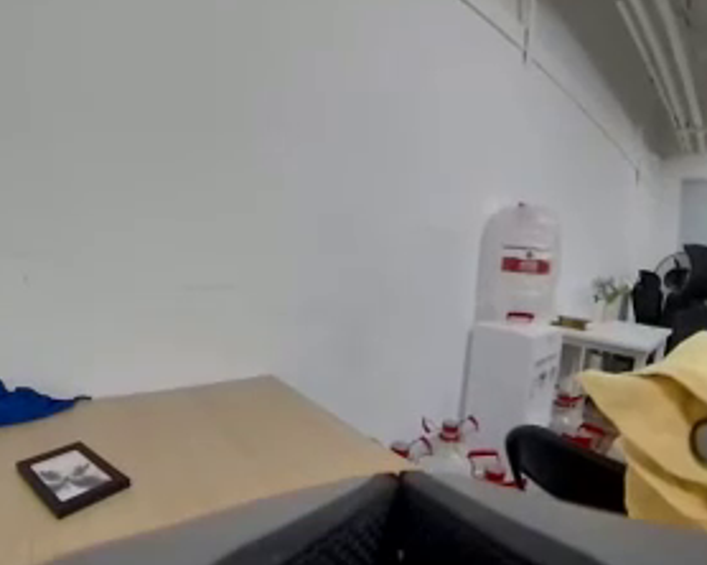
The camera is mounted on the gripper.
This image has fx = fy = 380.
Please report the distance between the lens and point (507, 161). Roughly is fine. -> 1.6 m
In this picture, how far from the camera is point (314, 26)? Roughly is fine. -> 0.9 m
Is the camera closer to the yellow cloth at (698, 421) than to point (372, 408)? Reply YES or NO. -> YES
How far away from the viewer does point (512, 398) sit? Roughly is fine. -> 1.3 m
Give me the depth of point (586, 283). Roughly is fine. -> 2.3 m
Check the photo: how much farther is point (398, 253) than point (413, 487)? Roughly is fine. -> 1.1 m
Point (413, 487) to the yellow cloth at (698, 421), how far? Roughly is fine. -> 0.2 m
